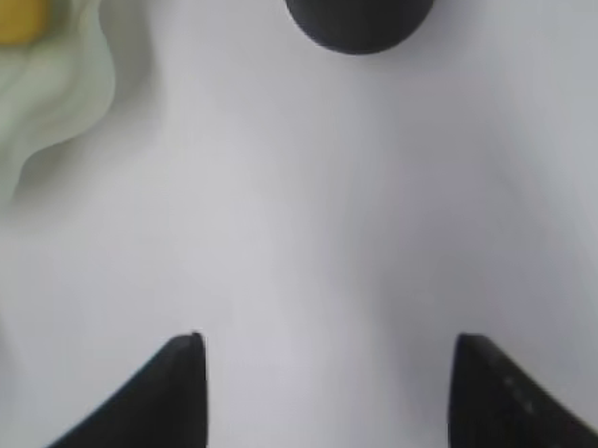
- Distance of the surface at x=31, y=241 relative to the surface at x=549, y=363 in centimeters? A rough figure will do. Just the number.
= 27
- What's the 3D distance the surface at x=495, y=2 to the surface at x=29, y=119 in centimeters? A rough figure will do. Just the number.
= 24
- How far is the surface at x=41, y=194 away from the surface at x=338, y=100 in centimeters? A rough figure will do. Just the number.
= 16
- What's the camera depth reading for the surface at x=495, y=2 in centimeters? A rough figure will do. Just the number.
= 32
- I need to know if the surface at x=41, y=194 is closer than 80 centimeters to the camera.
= Yes.
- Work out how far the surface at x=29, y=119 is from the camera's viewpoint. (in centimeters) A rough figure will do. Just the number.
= 33
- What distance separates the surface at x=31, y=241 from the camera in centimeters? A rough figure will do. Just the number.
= 34
